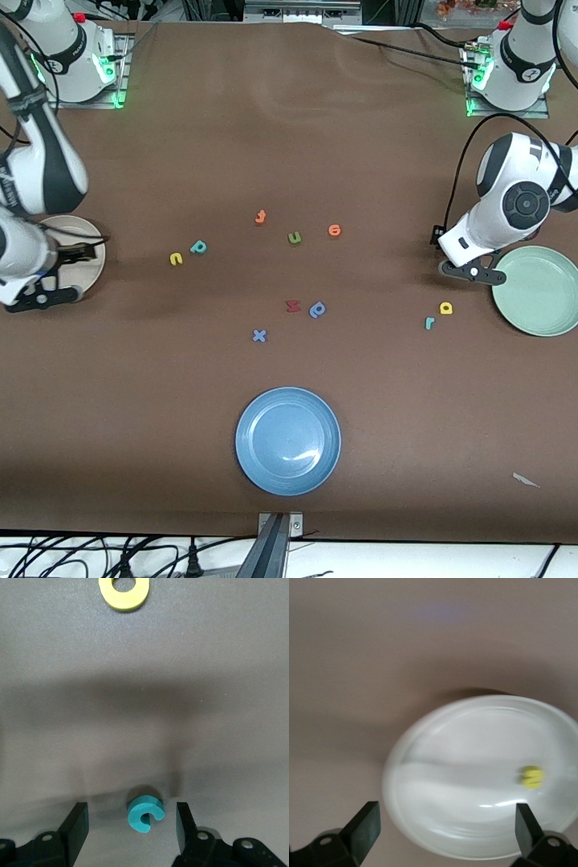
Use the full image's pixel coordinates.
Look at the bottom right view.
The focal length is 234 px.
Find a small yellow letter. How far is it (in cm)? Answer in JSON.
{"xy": [532, 777], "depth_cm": 23.9}
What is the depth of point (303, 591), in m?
0.17
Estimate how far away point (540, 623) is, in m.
0.19
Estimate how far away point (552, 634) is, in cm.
19.1
